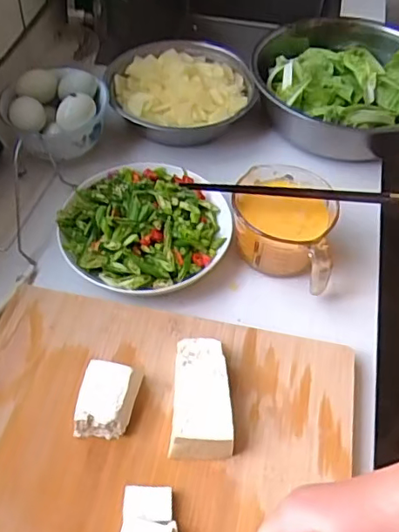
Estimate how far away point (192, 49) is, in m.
0.75
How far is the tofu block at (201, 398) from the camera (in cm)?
50.0
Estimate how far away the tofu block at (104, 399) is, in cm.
49.3
